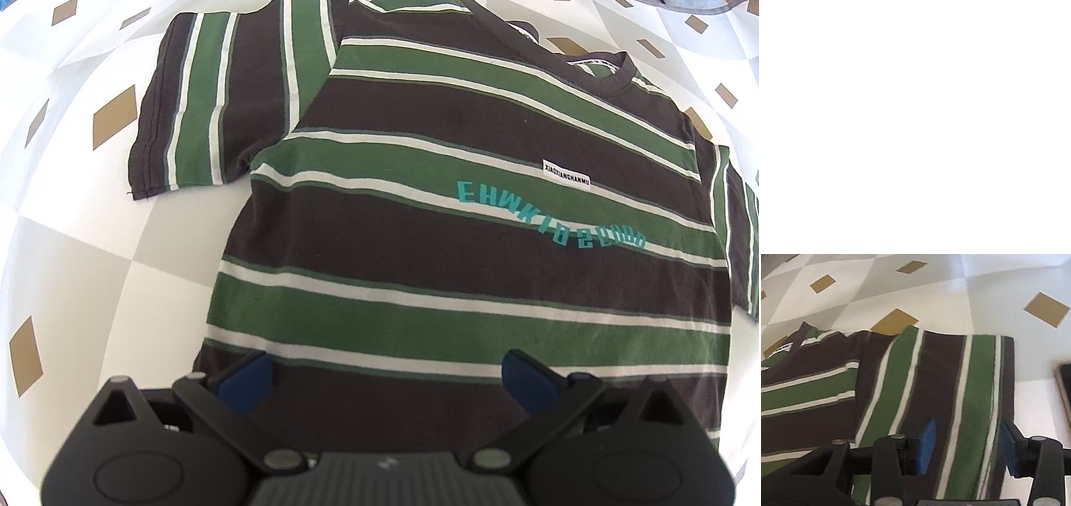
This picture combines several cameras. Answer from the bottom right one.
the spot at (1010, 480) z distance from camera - 17.3 centimetres
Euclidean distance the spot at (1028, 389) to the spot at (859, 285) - 34.6 centimetres
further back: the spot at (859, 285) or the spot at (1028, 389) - the spot at (859, 285)
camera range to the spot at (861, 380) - 25.8 centimetres
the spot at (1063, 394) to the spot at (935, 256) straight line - 34.9 centimetres
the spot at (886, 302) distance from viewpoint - 34.0 centimetres
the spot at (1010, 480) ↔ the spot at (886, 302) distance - 26.1 centimetres
